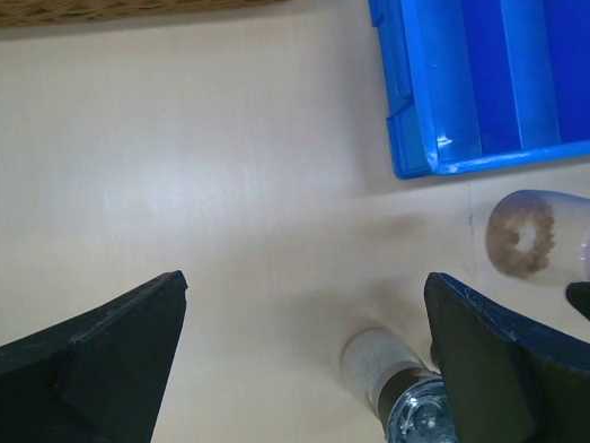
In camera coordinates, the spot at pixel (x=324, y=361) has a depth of 0.378 metres.
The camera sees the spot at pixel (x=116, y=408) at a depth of 0.104 metres.
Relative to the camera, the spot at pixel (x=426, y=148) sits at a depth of 0.301 metres.
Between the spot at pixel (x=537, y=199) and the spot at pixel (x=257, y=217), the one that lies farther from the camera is the spot at pixel (x=257, y=217).
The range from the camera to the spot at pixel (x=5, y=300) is 0.348 metres.
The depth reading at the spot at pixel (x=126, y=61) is 0.358 metres.
